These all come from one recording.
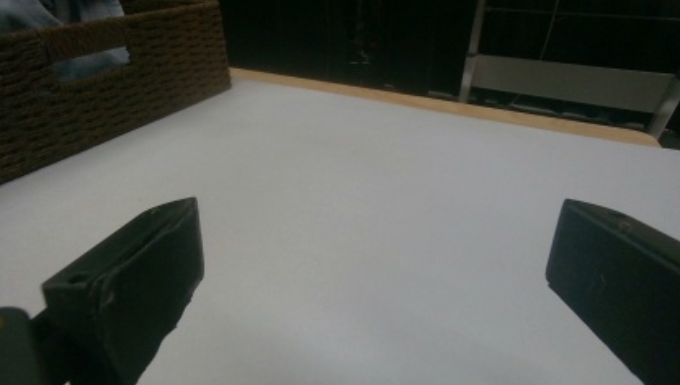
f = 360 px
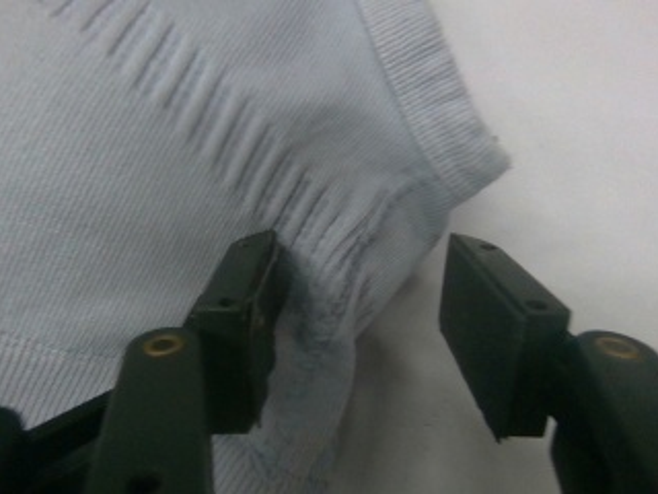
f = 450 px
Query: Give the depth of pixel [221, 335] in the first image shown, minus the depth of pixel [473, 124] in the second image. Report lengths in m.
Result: 0.102 m
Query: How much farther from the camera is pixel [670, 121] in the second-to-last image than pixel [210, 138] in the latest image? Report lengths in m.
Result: 1.432 m
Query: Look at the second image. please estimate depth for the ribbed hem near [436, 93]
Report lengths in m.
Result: 0.096 m
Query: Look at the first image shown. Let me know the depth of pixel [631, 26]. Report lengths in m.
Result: 1.409 m
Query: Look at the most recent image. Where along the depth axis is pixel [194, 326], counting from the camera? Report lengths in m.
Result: 0.071 m
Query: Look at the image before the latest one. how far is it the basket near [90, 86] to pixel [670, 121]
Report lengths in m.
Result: 2.050 m
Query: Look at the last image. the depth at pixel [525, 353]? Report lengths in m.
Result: 0.071 m
